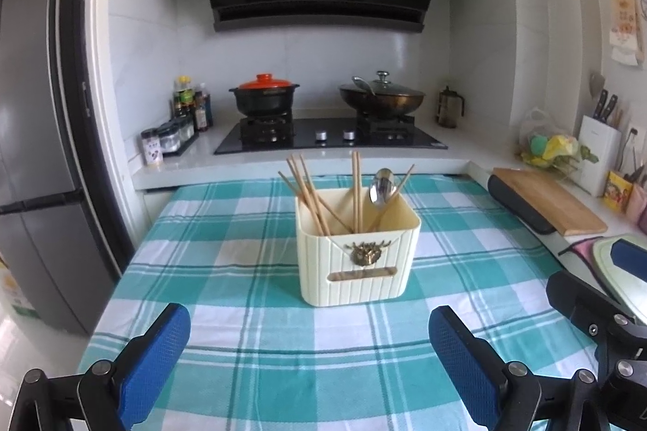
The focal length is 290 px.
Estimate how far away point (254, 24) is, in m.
0.925
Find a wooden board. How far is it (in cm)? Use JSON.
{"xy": [545, 196], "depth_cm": 51.8}
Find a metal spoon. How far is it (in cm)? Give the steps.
Location: (383, 187)
Edges: (371, 202), (393, 173)
Apparent size = sqrt((393 - 371)^2 + (202 - 173)^2) = 36 px
Real size ≈ 5.7 cm
Distance from the camera = focal length * real size / apparent size = 290 * 5.7 / 36 = 45.9 cm
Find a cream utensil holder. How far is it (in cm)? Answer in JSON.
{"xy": [368, 267], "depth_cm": 36.6}
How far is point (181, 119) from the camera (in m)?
0.902
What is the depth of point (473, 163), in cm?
74.7
